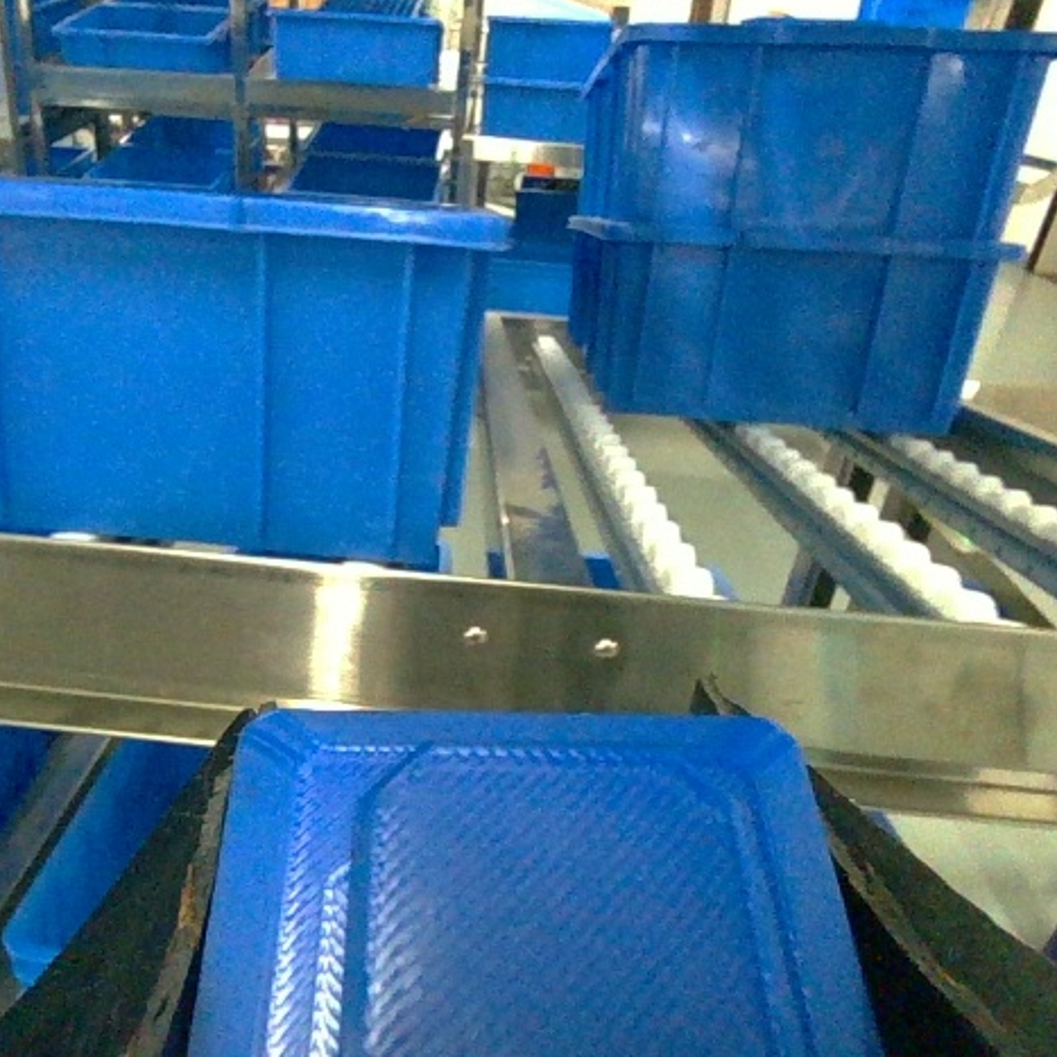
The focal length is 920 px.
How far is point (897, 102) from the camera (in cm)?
73.9
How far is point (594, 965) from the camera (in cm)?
6.3
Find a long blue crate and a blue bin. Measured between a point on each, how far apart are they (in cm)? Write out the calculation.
Long blue crate: pixel (123, 361), depth: about 42.4 cm
Blue bin: pixel (496, 886), depth: about 6.5 cm
Offset in the image plane: about 17.1 cm
Depth offset = 42.4 - 6.5 = 35.9 cm
Straight-line distance = sqrt(offset in the image plane^2 + depth offset^2) = sqrt(17.1^2 + 35.9^2) = 39.8 cm
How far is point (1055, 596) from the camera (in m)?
0.576
